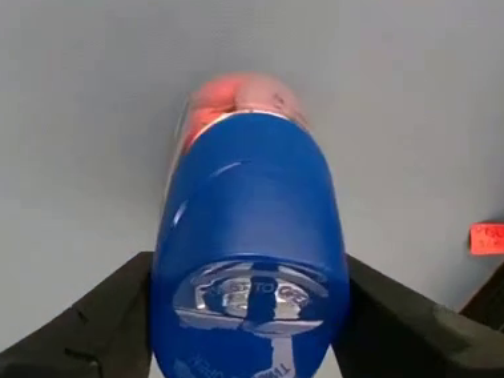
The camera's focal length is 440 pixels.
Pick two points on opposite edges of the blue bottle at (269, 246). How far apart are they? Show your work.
True span ≈ 3.7 cm
Edges: (156, 246), (343, 246)
Span in pixels = 343 − 156 = 187 px
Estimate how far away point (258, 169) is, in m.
0.088
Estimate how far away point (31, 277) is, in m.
0.186
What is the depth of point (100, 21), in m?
0.141
